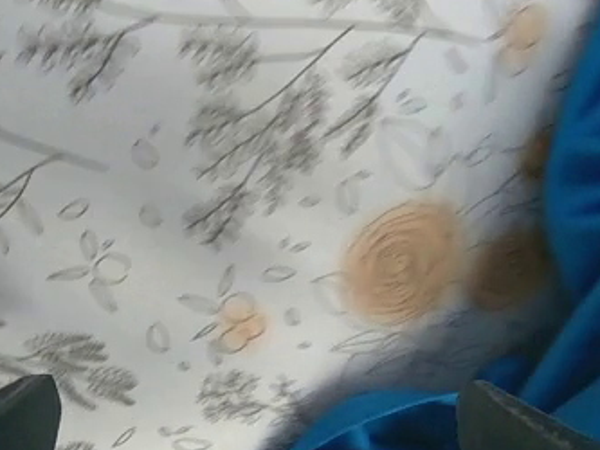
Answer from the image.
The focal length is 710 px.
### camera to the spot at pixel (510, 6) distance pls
Approximately 19.3 cm.

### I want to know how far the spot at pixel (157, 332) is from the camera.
Approximately 18.2 cm.

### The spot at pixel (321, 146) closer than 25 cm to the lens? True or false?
True.

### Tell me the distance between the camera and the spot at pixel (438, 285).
Approximately 21.8 cm.

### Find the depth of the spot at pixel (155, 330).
Approximately 18.2 cm.

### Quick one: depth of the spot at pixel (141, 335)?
Approximately 18.0 cm.

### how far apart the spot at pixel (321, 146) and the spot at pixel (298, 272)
Approximately 3.5 cm.

